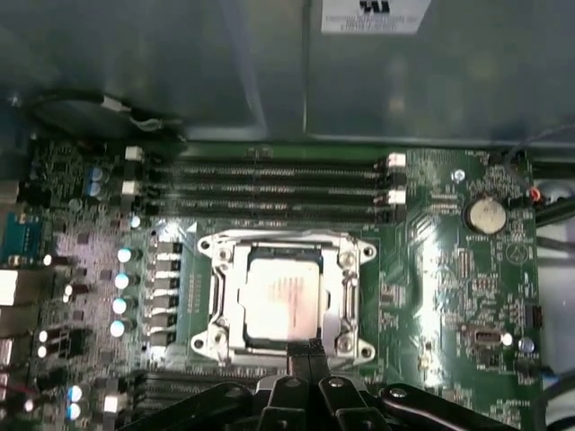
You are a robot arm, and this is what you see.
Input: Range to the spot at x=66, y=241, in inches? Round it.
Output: About 8 in.
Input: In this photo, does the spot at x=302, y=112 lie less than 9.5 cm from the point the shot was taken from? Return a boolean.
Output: False
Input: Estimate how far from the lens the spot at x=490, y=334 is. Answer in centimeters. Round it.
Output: Close to 19 cm.
